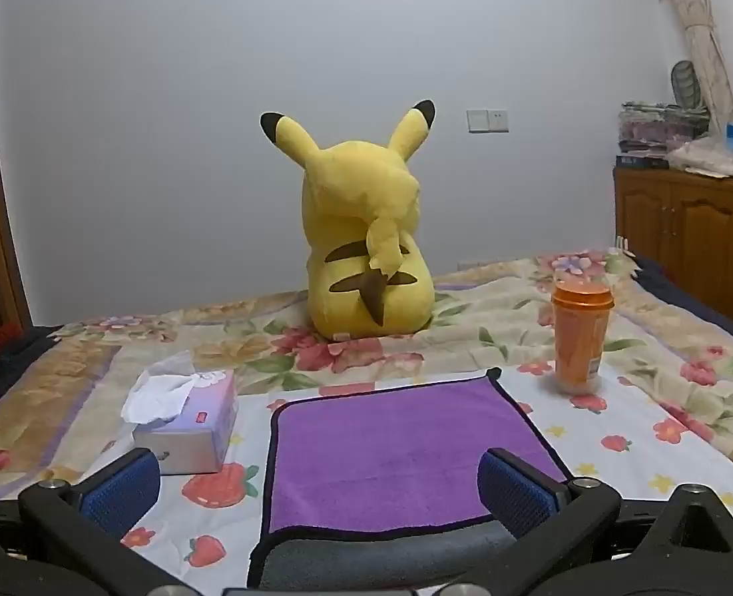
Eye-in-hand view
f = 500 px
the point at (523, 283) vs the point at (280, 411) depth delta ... 0.5 m
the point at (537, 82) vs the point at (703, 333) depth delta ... 1.0 m
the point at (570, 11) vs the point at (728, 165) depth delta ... 0.5 m
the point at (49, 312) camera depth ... 1.8 m
